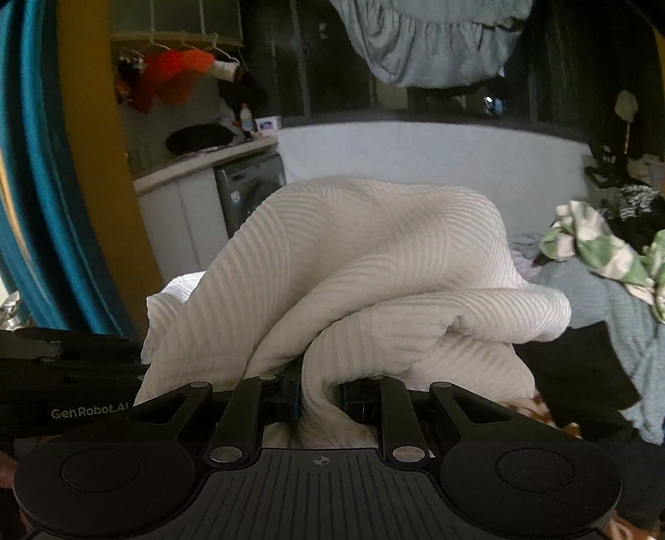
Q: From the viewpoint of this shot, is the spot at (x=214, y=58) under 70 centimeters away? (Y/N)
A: N
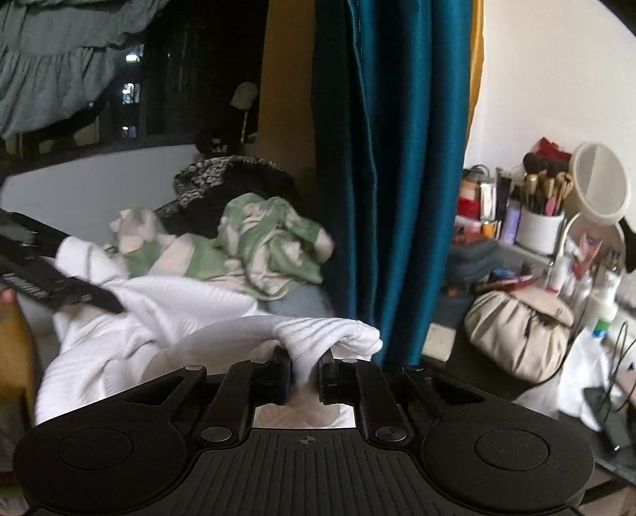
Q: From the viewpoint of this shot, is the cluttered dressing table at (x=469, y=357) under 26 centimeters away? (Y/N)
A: N
